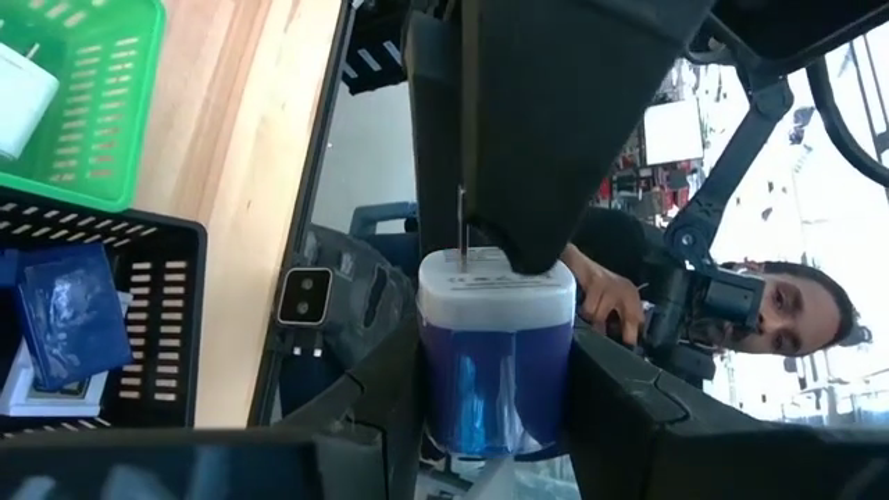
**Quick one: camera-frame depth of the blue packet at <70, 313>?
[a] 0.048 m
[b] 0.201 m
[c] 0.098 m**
b

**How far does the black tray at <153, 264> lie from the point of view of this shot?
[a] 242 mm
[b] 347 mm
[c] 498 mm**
a

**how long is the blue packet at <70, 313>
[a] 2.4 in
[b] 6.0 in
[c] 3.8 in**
a

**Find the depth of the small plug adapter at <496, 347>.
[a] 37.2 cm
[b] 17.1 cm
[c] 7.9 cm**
c

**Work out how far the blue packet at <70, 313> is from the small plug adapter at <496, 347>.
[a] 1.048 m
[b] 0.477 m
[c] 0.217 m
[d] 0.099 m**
c

